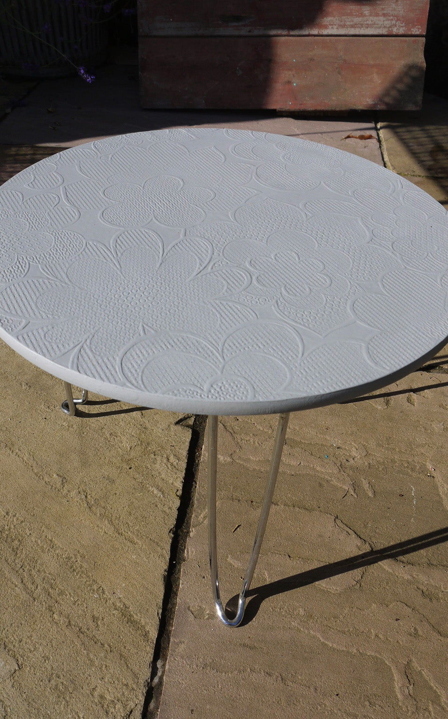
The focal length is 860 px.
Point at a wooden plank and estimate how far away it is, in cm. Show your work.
Location: (282, 72)
Opposite edges: (142, 72), (422, 74)
Size in pixels = √((422 − 142)² + (74 − 72)²) = 280 px
Real size ≈ 66.2 cm
Depth = focal length × real size / size in pixels = 860 × 66.2 / 280 = 203.3 cm
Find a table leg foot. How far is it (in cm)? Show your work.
Location: (261, 520)
Opposite edges: (225, 623), (280, 415)
Size in pixels = √((280 − 225)² + (623 − 415)²) = 215 px
Real size ≈ 28.6 cm
Depth = focal length × real size / size in pixels = 860 × 28.6 / 215 = 114.4 cm
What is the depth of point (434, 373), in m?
1.451
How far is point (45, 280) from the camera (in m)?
1.088
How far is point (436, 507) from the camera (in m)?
1.291
